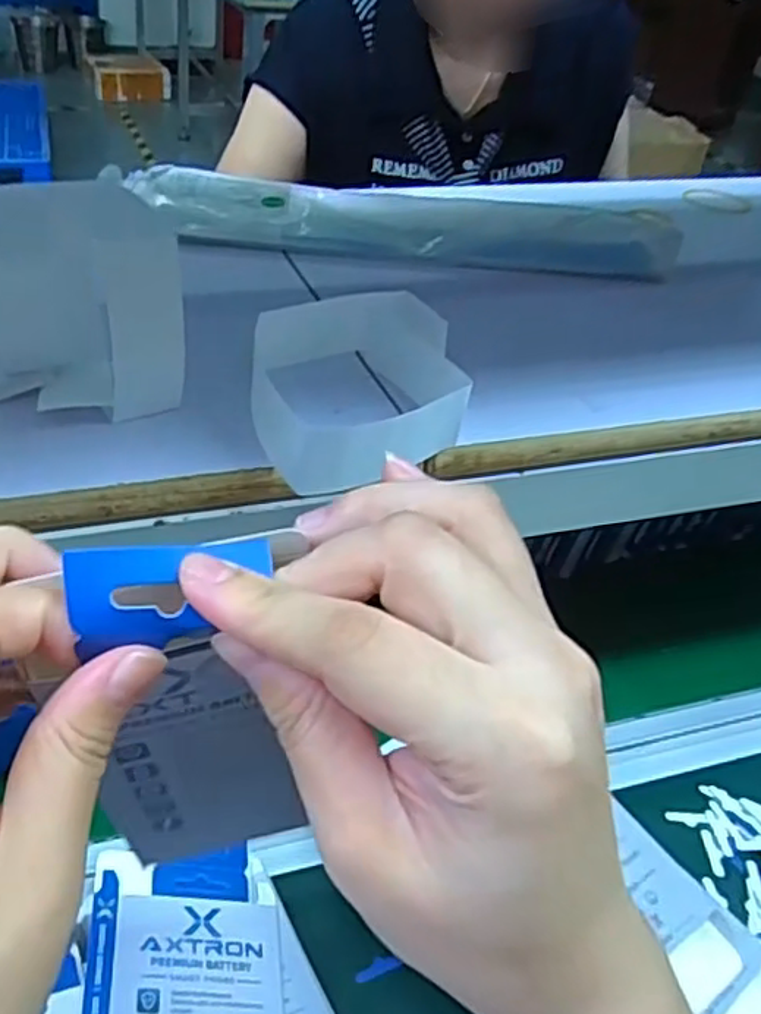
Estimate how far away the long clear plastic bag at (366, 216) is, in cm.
49.6
